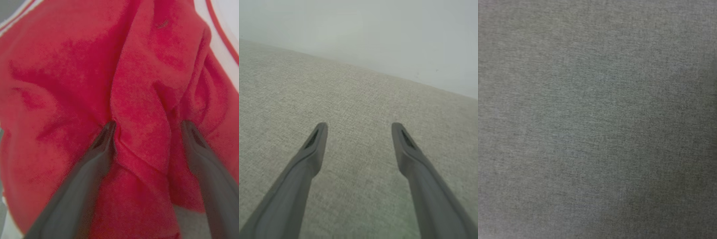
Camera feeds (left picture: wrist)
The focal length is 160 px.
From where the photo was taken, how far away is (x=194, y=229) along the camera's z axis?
93 millimetres

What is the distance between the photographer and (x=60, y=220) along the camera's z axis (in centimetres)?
6.0

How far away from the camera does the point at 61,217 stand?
0.199 feet

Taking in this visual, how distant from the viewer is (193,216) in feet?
0.297

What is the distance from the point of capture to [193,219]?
91 millimetres
